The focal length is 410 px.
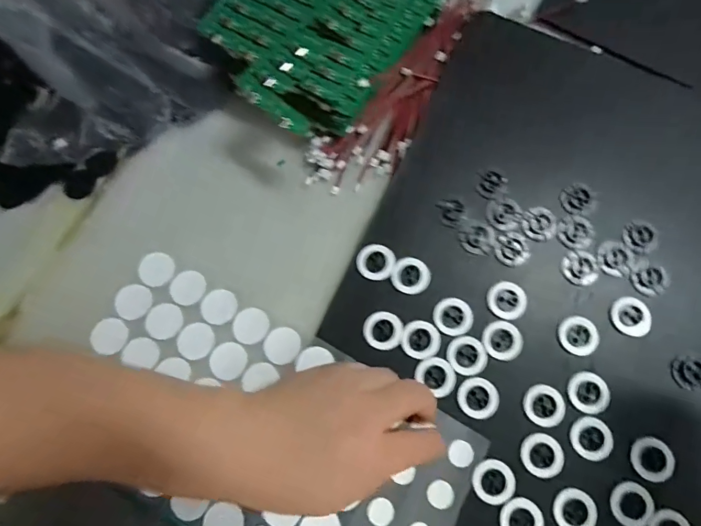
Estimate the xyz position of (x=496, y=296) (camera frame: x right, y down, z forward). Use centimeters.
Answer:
(11.4, 2.6, 31.1)

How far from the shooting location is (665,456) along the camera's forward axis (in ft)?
0.906

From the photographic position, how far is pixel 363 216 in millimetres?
342

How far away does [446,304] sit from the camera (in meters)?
0.312

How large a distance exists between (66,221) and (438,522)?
0.369 m

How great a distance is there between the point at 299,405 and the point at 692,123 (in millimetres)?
471

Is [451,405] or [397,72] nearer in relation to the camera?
[451,405]

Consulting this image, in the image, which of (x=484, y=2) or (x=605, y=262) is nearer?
(x=605, y=262)

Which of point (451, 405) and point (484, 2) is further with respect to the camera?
point (484, 2)

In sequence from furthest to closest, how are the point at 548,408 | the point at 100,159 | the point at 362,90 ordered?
1. the point at 100,159
2. the point at 362,90
3. the point at 548,408

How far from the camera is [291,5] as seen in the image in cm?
33.2

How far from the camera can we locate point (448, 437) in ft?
0.965

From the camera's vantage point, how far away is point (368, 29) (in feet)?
1.067

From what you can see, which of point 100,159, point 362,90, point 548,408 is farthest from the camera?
point 100,159

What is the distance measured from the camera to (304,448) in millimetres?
276

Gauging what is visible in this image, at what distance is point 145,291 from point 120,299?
2.0 cm

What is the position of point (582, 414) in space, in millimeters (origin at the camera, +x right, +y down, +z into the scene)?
(169, 110, 288)

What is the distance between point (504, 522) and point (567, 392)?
0.328ft

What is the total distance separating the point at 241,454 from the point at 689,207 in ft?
1.594

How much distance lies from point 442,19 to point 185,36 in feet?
0.724

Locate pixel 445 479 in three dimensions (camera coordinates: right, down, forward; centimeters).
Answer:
(6.8, 15.4, 28.8)

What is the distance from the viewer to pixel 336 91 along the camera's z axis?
319 mm

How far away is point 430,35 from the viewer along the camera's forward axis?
36.7cm
